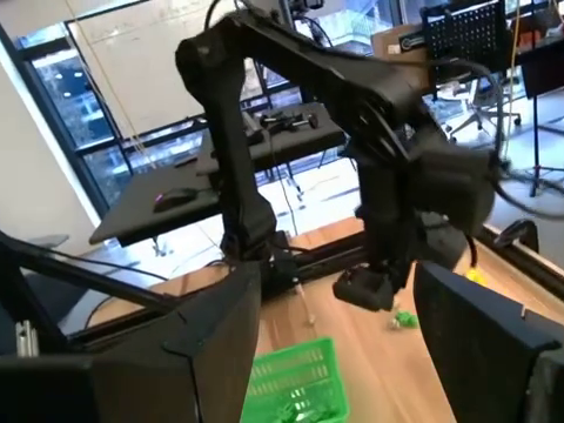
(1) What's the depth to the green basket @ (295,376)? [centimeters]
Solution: 46.3 centimeters
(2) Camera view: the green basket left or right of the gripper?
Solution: left
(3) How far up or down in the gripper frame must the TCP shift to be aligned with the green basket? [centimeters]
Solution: down: 29.6 centimeters
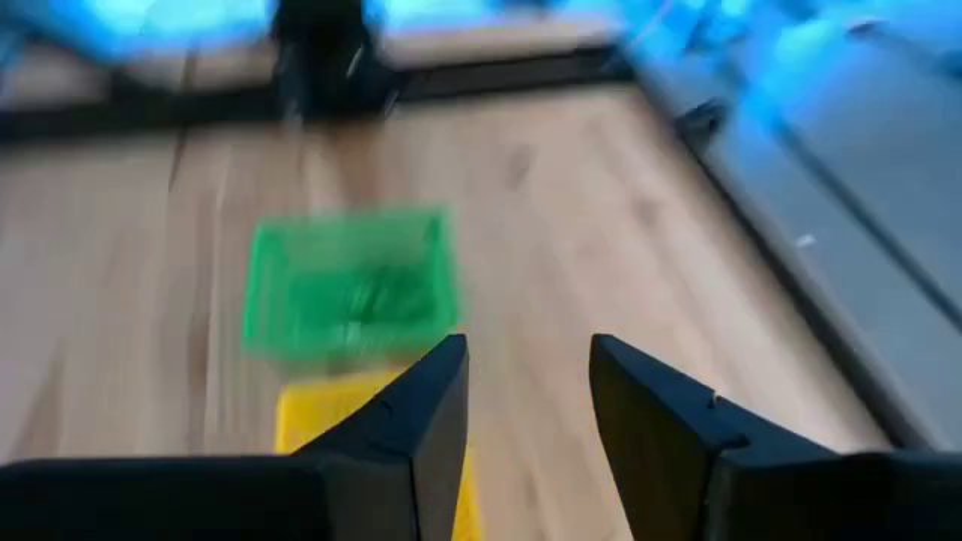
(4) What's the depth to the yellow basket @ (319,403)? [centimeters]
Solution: 31.8 centimeters
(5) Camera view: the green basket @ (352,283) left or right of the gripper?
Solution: left
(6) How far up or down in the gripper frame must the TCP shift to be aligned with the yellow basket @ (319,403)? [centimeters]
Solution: down: 13.8 centimeters
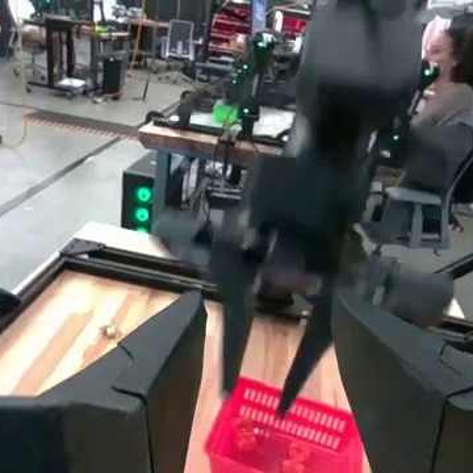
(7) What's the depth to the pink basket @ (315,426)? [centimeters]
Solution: 48.6 centimeters
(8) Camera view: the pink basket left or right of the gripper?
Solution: right
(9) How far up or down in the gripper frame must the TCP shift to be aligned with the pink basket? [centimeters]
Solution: down: 31.1 centimeters
